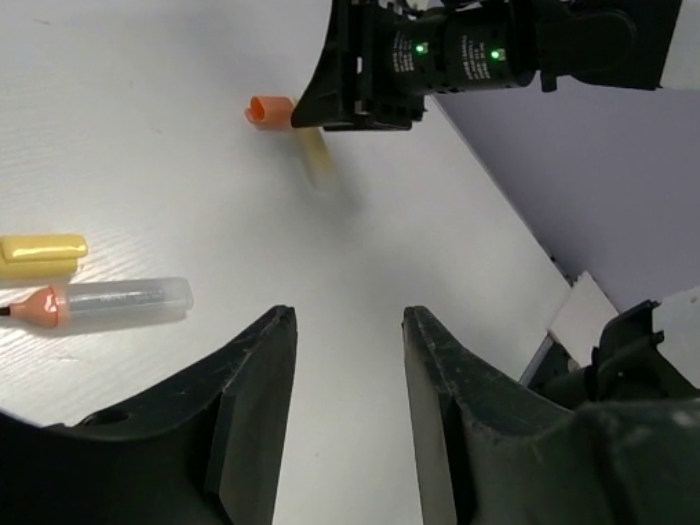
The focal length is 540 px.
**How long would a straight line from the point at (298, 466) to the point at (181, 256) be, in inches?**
About 6.1 in apart.

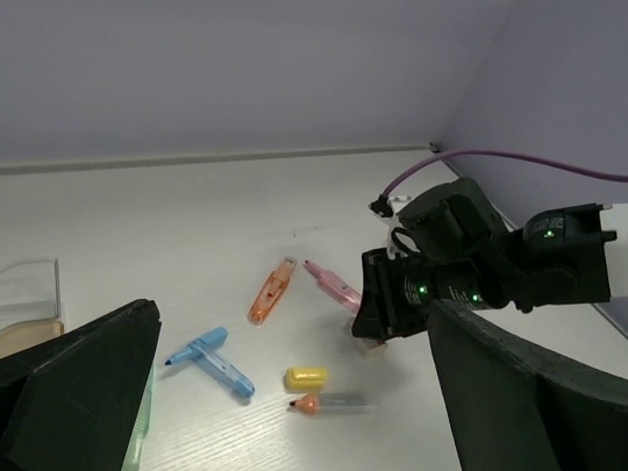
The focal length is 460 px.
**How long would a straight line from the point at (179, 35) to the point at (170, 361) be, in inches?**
About 17.5 in apart.

